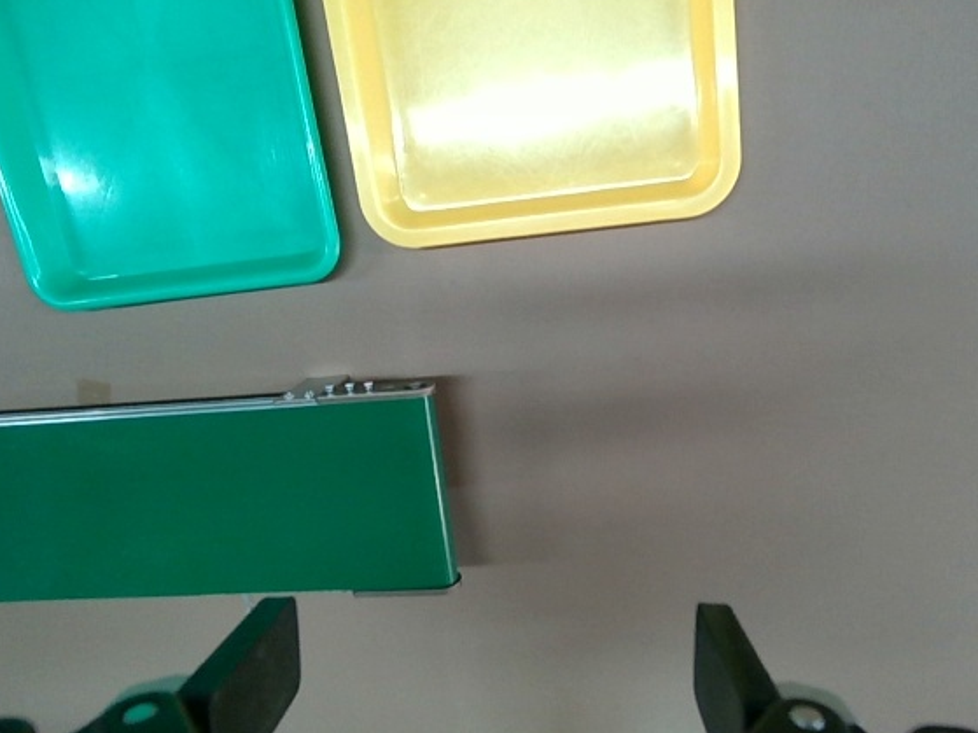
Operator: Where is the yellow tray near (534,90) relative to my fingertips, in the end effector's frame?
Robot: right: 0.4 centimeters, up: 22.0 centimeters and forward: 33.8 centimeters
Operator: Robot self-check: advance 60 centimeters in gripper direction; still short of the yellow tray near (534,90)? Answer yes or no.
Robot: no
